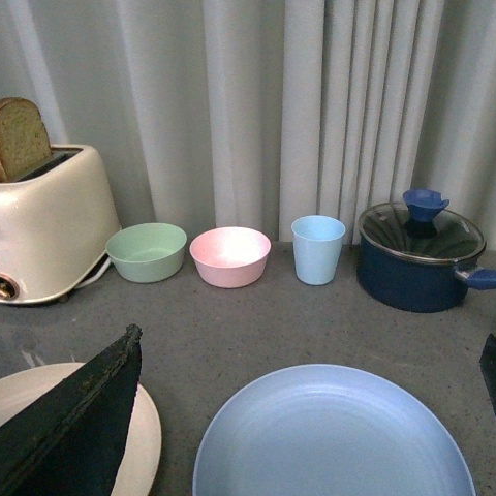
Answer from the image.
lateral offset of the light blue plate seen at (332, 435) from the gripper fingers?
Compared with the fingertips, the light blue plate sits off to the side by 44 mm right.

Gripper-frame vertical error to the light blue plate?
To line the gripper up with the light blue plate in its own frame, it must move 266 mm down.

